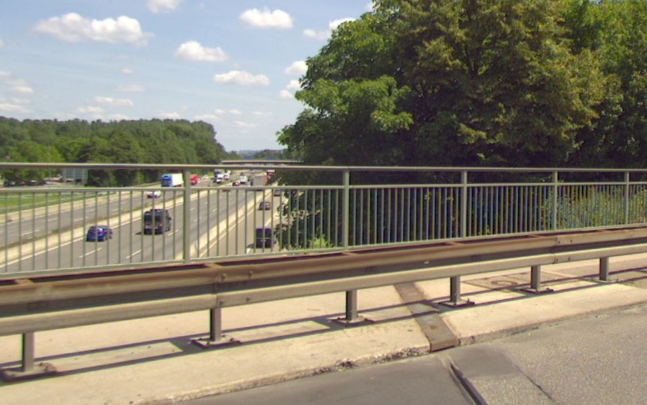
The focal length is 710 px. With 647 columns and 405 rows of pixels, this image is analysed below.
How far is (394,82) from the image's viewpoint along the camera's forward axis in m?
18.0

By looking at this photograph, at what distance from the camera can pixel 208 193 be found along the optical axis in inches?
362

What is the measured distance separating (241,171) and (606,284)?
489 cm

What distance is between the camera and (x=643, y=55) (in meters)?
19.1

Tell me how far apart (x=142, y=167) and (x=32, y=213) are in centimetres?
127

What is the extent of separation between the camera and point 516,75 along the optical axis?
55.4 ft

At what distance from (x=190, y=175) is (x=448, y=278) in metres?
3.85

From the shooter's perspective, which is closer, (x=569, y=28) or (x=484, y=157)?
(x=484, y=157)

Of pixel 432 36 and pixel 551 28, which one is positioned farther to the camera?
pixel 432 36

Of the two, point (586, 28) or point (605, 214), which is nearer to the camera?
point (605, 214)

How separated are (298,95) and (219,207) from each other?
868 cm

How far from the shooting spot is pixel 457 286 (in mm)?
8337

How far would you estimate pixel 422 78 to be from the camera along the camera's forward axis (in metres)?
16.7

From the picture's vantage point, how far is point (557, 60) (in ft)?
52.8

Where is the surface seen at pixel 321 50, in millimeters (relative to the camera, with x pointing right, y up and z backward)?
(-28, 3985, -19279)

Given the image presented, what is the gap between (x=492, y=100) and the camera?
1678cm

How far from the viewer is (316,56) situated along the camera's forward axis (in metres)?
19.1

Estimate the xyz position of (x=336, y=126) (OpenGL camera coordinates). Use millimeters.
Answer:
(363, 1801, -17524)

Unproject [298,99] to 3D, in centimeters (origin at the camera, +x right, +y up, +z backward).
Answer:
(-59, 246, -1769)

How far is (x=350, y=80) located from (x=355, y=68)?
1.68 m

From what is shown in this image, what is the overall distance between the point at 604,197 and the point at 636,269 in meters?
8.34
